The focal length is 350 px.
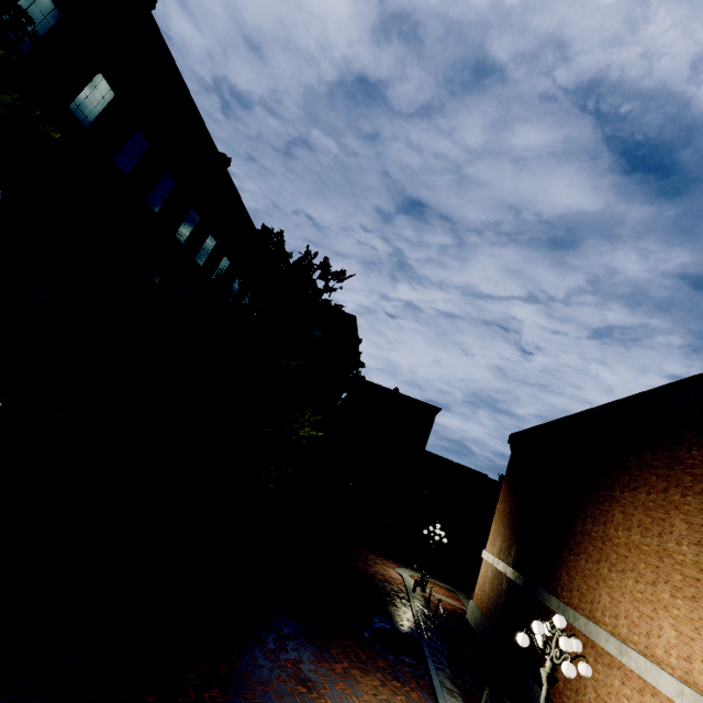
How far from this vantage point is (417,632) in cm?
1427

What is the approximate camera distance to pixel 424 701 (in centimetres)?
977

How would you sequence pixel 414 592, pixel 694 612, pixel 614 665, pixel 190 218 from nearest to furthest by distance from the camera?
pixel 694 612 < pixel 614 665 < pixel 190 218 < pixel 414 592

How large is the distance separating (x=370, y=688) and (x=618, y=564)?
7.69 metres

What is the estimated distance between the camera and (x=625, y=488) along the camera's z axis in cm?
1082

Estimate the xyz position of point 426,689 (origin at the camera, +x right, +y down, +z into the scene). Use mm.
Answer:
(2233, 10022, 10430)

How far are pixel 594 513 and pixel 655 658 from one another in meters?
4.35

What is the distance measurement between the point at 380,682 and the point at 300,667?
2.55m

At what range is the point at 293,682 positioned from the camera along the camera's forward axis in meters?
8.25

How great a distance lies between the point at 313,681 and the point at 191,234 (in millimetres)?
15218

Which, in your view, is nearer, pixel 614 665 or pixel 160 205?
pixel 614 665

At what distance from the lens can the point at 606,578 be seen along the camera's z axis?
10250 millimetres

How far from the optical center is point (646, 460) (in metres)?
10.4

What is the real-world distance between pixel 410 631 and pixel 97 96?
68.8 feet

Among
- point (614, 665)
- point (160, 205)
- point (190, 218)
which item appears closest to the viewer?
point (614, 665)

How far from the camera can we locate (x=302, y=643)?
33.0ft

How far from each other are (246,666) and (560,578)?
10.7m

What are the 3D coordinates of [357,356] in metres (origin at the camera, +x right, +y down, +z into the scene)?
(0.20, 0.16, 11.47)

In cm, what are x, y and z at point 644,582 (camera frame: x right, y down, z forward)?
(746, 589, 895)

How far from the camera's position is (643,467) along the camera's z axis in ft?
34.2

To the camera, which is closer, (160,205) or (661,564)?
(661,564)

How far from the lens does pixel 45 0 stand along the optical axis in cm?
784

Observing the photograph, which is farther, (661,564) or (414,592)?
(414,592)
